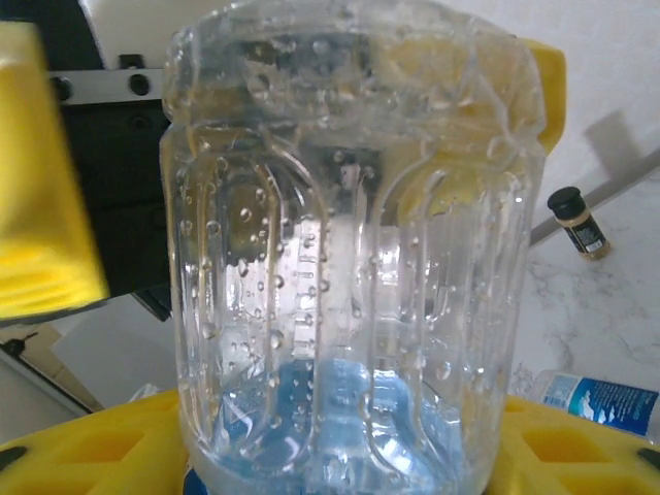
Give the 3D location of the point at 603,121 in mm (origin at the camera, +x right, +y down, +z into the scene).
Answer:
(438, -207, 642)

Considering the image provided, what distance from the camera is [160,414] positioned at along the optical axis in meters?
0.075

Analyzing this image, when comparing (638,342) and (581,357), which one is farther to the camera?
(581,357)

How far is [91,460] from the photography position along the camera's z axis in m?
0.063

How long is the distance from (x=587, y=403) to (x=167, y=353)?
0.486 metres

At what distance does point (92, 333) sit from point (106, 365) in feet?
0.138

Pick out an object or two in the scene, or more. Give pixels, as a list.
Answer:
- clear bottle [340,258]

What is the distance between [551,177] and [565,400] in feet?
1.415

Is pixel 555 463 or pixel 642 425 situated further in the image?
pixel 642 425

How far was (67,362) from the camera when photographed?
1.495 feet

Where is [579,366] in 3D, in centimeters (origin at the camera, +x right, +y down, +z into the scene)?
(27.8, 12.9, 44.9)

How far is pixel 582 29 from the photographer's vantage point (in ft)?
1.928

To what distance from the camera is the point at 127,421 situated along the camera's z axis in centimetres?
7.2

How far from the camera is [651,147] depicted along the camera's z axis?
0.661 meters

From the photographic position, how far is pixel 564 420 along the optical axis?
0.073 meters

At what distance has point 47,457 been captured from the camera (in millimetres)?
61

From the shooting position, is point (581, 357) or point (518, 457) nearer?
point (518, 457)

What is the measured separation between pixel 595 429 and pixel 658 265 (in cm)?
53.6
